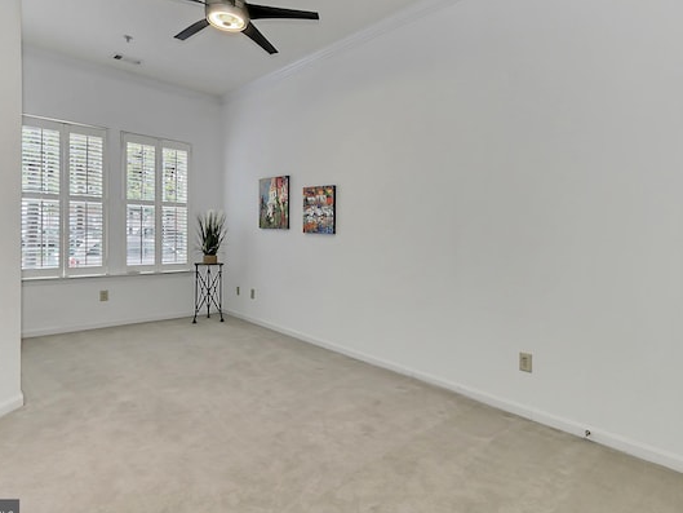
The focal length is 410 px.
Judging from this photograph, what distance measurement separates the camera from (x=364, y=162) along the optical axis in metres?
3.73

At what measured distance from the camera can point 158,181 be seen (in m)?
5.25

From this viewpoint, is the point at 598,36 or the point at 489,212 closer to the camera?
the point at 598,36

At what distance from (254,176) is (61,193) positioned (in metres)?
2.11

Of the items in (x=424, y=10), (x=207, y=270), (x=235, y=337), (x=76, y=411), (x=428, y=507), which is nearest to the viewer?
(x=428, y=507)

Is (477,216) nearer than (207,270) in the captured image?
Yes

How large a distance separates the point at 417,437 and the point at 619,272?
1.46 metres

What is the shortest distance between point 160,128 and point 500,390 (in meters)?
4.85

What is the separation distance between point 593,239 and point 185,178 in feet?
15.8

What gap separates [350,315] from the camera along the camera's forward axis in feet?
12.8

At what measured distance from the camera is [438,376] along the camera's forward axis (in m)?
3.19

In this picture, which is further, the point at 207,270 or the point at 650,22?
the point at 207,270

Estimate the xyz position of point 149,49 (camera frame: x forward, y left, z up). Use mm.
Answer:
(4189, 1957, 2104)

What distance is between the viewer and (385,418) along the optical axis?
2.62m

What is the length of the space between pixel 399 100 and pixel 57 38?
339cm

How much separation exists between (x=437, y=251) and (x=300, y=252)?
1788 millimetres

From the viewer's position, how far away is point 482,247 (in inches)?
114

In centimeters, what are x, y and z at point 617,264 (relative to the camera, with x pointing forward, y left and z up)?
(229, -154, -4)

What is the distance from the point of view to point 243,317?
542 cm

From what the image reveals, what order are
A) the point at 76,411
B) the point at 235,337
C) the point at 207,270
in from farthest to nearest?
the point at 207,270 → the point at 235,337 → the point at 76,411

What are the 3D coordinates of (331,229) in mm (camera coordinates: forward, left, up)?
(4072, 100, 269)

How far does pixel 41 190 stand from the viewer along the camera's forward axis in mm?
4408

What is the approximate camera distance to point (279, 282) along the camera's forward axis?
4.81 m
